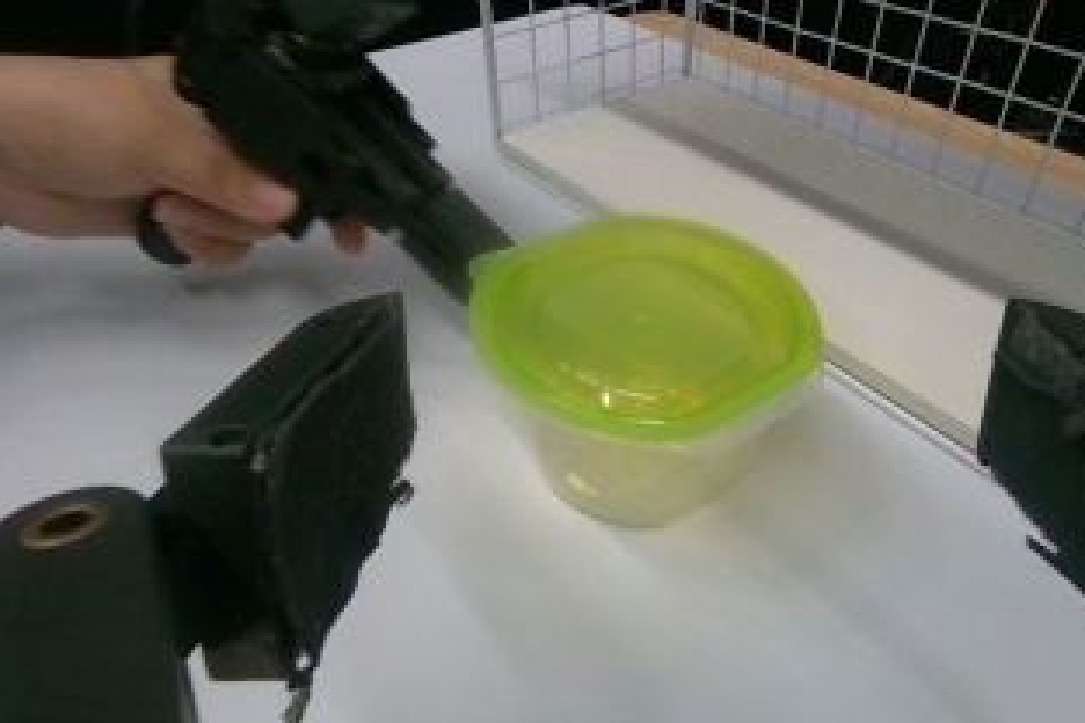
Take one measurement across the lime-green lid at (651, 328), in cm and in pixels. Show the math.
Actual size ≈ 10.3 cm
Opposite edges: (474, 328), (818, 328)
Size in the image = 818 − 474 = 344 px
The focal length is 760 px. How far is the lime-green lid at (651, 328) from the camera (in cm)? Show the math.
Distance from the camera = focal length × actual size ÷ size in the image = 760 × 10.3 ÷ 344 = 22.8 cm
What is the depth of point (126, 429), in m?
0.270
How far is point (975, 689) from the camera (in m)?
0.202
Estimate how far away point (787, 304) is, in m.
0.238
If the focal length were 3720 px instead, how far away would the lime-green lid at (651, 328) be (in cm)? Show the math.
Distance from the camera = focal length × actual size ÷ size in the image = 3720 × 10.3 ÷ 344 = 111.4 cm
